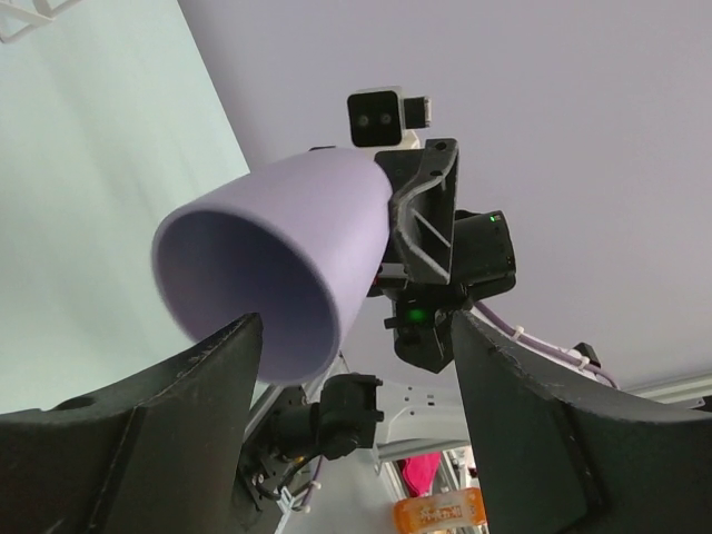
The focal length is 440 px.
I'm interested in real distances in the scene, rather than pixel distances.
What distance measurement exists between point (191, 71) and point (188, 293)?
0.63m

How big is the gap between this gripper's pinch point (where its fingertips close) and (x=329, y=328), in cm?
3.6

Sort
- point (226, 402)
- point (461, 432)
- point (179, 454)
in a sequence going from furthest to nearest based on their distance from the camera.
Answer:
1. point (461, 432)
2. point (226, 402)
3. point (179, 454)

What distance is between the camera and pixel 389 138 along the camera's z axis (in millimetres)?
337

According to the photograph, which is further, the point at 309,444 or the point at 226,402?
the point at 309,444

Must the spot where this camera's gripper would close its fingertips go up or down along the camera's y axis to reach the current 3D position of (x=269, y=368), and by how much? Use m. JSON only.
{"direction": "down", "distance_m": 0.022}

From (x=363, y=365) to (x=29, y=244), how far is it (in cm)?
63.7

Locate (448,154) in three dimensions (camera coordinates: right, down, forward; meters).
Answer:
(0.058, -0.076, 0.283)

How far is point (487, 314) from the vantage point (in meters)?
0.45

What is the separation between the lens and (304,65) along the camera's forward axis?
29.37 inches

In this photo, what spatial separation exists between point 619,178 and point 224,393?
2.478 feet

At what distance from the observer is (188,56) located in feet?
2.25

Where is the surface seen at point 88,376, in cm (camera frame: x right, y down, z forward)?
(-22.5, 8.8, 35.6)

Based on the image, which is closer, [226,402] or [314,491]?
[226,402]

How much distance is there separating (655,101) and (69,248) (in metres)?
0.79

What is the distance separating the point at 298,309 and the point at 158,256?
67 millimetres

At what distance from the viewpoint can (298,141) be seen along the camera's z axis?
782mm

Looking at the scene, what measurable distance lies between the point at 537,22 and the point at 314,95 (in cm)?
37.3

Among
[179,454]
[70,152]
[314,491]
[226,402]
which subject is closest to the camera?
[179,454]

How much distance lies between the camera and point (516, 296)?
775 mm

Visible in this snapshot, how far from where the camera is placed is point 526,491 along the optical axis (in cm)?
8.4

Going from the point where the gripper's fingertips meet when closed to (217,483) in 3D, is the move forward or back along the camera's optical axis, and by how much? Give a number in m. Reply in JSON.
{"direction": "back", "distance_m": 0.044}

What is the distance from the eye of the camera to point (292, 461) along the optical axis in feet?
1.83

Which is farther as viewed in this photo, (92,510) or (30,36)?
(30,36)

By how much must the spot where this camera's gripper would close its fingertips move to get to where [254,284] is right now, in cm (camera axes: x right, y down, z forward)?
(-4.7, -1.1, 5.3)

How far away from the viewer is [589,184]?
27.64 inches

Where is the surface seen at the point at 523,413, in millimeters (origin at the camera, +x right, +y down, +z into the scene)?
(32, 28, 86)
